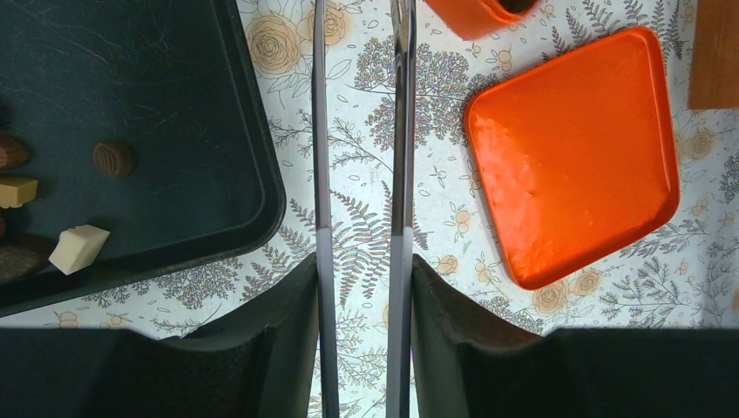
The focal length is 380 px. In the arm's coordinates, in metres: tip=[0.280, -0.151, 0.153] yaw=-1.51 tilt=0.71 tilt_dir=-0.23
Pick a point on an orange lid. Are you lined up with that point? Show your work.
Orange lid: at (568, 126)
Where the gripper would land if lowered straight down: (322, 201)
Error right in the image ≈ 0.210 m
Error up in the image ≈ 0.058 m
Image right, in the arm's axes = (cos(yaw), sin(yaw)) = (cos(-1.51), sin(-1.51)) = (0.061, -0.998)
Image up, in the arm's axes = (-sin(yaw), cos(yaw)) = (0.998, 0.061)
Move = error right * image right + error up * image up = 0.210 * (0.061, -0.998) + 0.058 * (0.998, 0.061) = (0.071, -0.206) m
Target = tip + move = (0.280, -0.151) + (0.071, -0.206) = (0.351, -0.357) m
Distance to move = sqrt(0.071^2 + (-0.206)^2) = 0.218 m
Lined up (within 0.02 m)? 0.218 >= 0.02, so no
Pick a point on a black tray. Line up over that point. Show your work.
Black tray: at (129, 70)
Where the gripper would land if lowered straight down: (322, 201)
Error right in the image ≈ -0.124 m
Error up in the image ≈ 0.091 m
Image right, in the arm's axes = (cos(yaw), sin(yaw)) = (cos(-1.51), sin(-1.51)) = (0.061, -0.998)
Image up, in the arm's axes = (-sin(yaw), cos(yaw)) = (0.998, 0.061)
Move = error right * image right + error up * image up = -0.124 * (0.061, -0.998) + 0.091 * (0.998, 0.061) = (0.083, 0.129) m
Target = tip + move = (0.280, -0.151) + (0.083, 0.129) = (0.363, -0.022) m
Distance to move = sqrt(0.083^2 + 0.129^2) = 0.153 m
Already lined up (within 0.02 m)? 0.153 >= 0.02, so no
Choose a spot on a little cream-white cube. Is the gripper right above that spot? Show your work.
Little cream-white cube: at (77, 248)
Where the gripper would land if lowered straight down: (322, 201)
Error right in the image ≈ -0.158 m
Error up in the image ≈ -0.021 m
Image right, in the arm's axes = (cos(yaw), sin(yaw)) = (cos(-1.51), sin(-1.51)) = (0.061, -0.998)
Image up, in the arm's axes = (-sin(yaw), cos(yaw)) = (0.998, 0.061)
Move = error right * image right + error up * image up = -0.158 * (0.061, -0.998) + (-0.021) * (0.998, 0.061) = (-0.031, 0.156) m
Target = tip + move = (0.280, -0.151) + (-0.031, 0.156) = (0.249, 0.005) m
Distance to move = sqrt((-0.031)^2 + 0.156^2) = 0.159 m
Lined up (within 0.02 m)? 0.159 >= 0.02, so no
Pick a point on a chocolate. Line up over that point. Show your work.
Chocolate: at (111, 154)
Where the gripper would land if lowered straight down: (322, 201)
Error right in the image ≈ -0.135 m
Error up in the image ≈ 0.036 m
Image right, in the arm's axes = (cos(yaw), sin(yaw)) = (cos(-1.51), sin(-1.51)) = (0.061, -0.998)
Image up, in the arm's axes = (-sin(yaw), cos(yaw)) = (0.998, 0.061)
Move = error right * image right + error up * image up = -0.135 * (0.061, -0.998) + 0.036 * (0.998, 0.061) = (0.028, 0.137) m
Target = tip + move = (0.280, -0.151) + (0.028, 0.137) = (0.308, -0.014) m
Distance to move = sqrt(0.028^2 + 0.137^2) = 0.140 m
Already lined up (within 0.02 m)? 0.140 >= 0.02, so no
